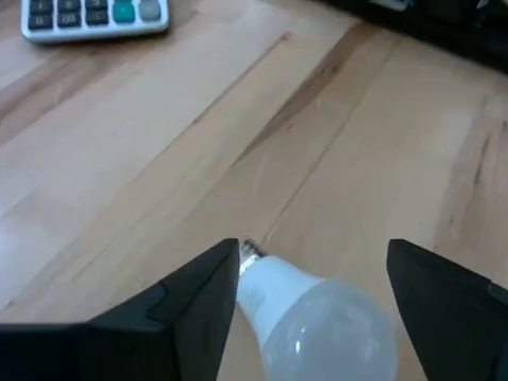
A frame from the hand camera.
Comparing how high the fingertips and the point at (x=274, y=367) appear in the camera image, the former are higher.
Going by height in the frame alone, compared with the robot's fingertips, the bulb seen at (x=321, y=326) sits lower.
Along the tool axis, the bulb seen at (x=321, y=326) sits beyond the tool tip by 0.013 meters.
